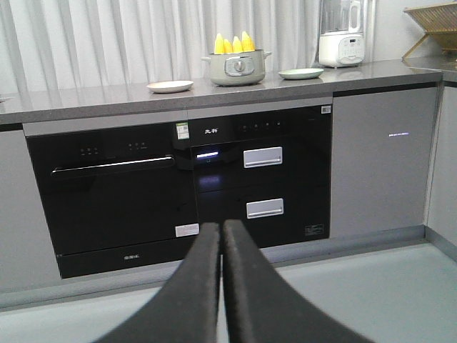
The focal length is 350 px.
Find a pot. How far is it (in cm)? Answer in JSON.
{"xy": [235, 68], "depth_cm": 141.0}
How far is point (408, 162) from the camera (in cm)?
155.3
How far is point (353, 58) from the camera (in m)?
1.798
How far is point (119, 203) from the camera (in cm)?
140.8
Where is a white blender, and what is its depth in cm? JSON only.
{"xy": [341, 42], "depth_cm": 175.8}
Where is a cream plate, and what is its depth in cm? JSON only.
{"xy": [167, 86], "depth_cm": 155.4}
